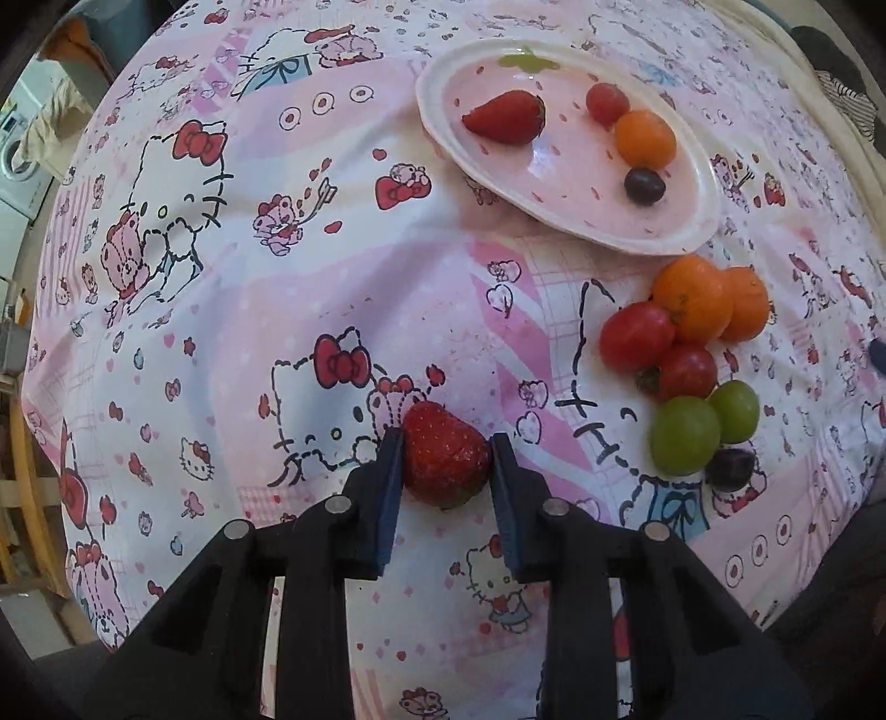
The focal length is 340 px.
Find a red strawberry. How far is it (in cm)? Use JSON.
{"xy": [446, 454], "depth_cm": 10.6}
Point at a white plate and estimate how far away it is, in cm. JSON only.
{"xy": [687, 233], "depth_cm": 14.3}
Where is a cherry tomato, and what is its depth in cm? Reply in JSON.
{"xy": [608, 104], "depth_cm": 16.7}
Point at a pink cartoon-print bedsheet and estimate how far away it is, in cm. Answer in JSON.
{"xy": [277, 250], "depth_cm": 13.7}
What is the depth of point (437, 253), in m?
0.141
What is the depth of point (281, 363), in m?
0.118
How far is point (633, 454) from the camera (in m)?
0.119
